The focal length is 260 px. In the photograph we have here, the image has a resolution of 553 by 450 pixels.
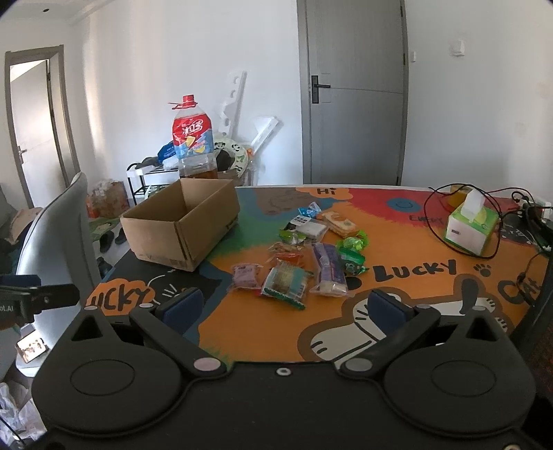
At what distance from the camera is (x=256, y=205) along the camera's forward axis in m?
0.664

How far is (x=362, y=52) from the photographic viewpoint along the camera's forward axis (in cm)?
163.4

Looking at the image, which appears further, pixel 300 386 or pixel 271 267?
pixel 271 267

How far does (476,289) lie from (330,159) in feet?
6.273

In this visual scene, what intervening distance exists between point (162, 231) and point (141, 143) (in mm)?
2291

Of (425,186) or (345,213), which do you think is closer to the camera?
(345,213)

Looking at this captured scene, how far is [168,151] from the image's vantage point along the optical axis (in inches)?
80.71

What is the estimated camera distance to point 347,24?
1.522 m

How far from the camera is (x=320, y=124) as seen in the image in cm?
198.0

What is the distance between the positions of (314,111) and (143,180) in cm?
178.4

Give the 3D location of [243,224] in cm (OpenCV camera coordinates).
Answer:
(-9.3, -0.8, 58.2)

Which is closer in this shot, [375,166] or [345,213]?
[345,213]

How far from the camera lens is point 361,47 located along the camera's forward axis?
5.286 ft

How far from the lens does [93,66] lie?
5.622ft

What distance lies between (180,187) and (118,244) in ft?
5.722

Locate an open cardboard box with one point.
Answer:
(180, 228)

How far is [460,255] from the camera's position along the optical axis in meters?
0.432

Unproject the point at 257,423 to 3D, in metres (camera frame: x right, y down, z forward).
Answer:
(-0.005, 0.037, 0.039)
